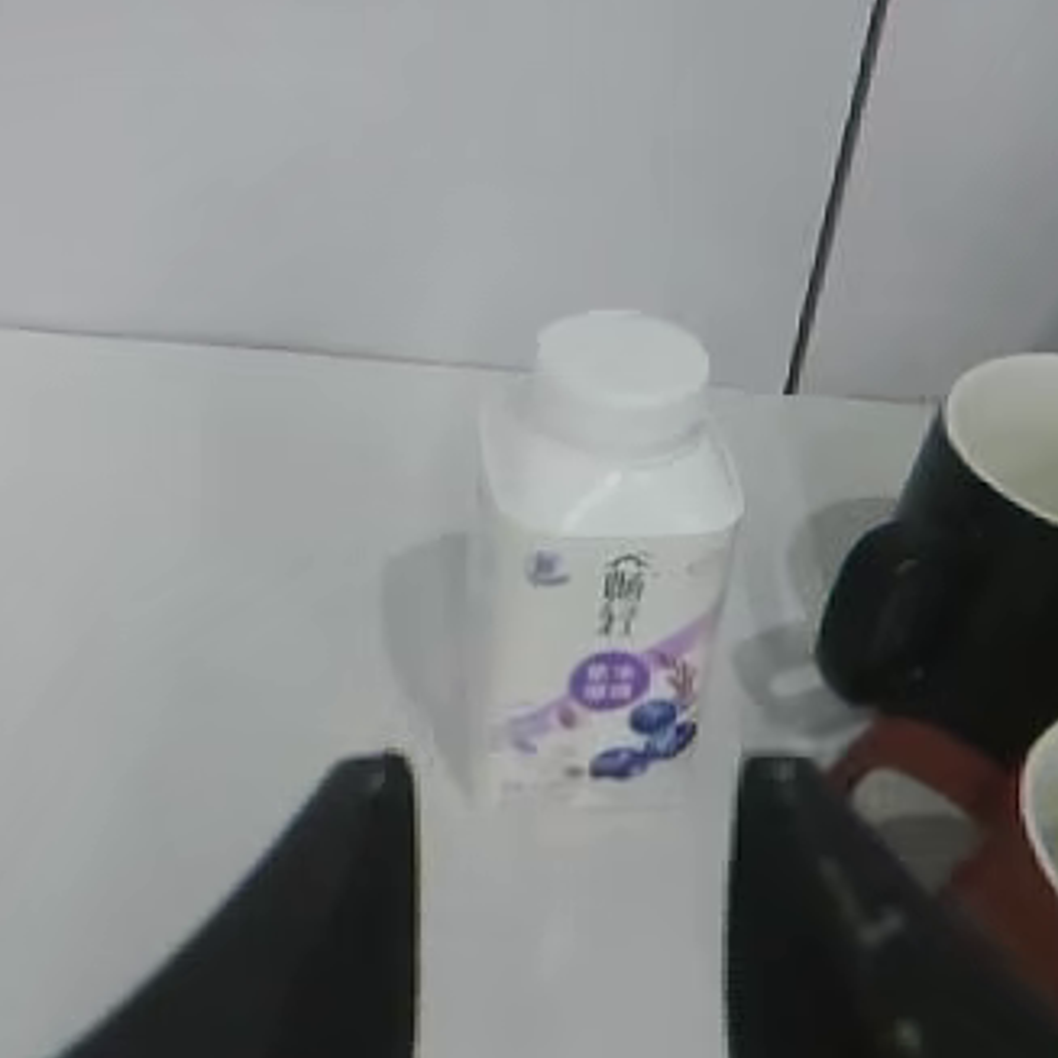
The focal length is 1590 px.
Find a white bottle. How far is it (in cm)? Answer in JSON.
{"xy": [613, 506], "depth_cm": 34.8}
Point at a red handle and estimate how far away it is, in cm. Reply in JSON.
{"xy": [907, 749], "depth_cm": 42.4}
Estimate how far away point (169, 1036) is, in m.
0.079
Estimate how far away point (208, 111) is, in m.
0.503
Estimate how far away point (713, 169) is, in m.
0.517
